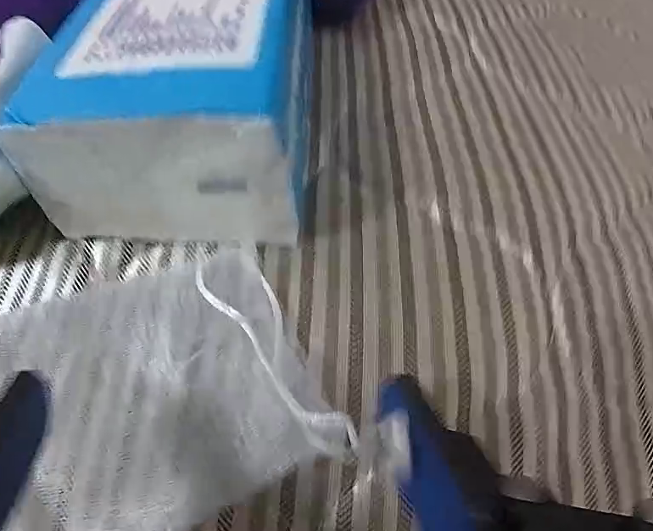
The distance between the lens and pixel (558, 215) is 7.3 in.
From where the picture was taken, the striped grey bedspread at pixel (585, 192) is about 7.6 in away.
The distance from the camera to pixel (560, 388) is 5.8 in.
Of pixel (227, 271) and pixel (405, 33), the one farther from the camera is pixel (405, 33).
The camera's distance to pixel (205, 159) comes out to 5.6 in.
Between pixel (558, 215) and pixel (304, 368), the distance is 4.4 in.
By my estimate, pixel (304, 368) is 6.0 in from the camera.
